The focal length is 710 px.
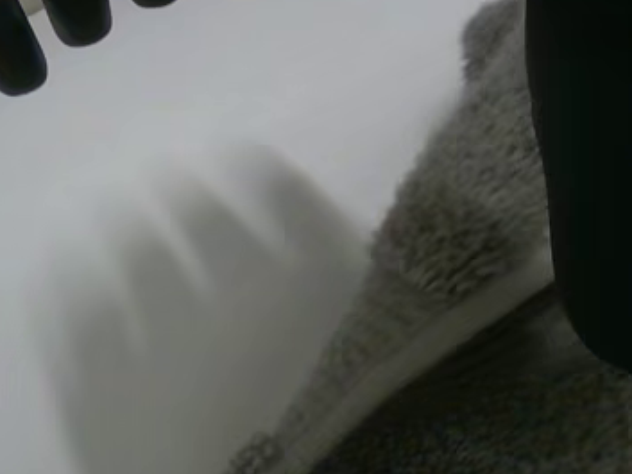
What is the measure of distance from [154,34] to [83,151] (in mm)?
124

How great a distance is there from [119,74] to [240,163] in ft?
0.507

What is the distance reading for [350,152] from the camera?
32.6 cm

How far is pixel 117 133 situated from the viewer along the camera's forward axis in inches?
15.58

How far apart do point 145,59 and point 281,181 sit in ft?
0.596

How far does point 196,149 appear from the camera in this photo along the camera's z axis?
1.188ft

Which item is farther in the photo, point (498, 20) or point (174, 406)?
point (498, 20)

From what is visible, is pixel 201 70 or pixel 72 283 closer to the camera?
pixel 72 283

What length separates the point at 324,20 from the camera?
0.420 metres

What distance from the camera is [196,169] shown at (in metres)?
0.349

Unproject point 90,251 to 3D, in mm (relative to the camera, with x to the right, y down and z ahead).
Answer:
(-106, 7, 326)

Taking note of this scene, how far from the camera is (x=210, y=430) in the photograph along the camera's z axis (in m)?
0.244

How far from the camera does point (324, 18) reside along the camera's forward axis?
1.385 feet

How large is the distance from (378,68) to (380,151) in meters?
0.068

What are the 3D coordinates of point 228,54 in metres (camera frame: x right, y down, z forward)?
(-0.054, -0.111, 0.426)

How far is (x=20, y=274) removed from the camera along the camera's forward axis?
329 millimetres

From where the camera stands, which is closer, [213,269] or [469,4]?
[213,269]

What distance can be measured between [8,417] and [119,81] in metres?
0.242

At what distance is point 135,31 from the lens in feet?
1.609

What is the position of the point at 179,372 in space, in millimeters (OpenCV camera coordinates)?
(-52, 51, 264)

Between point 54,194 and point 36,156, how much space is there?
4.7cm
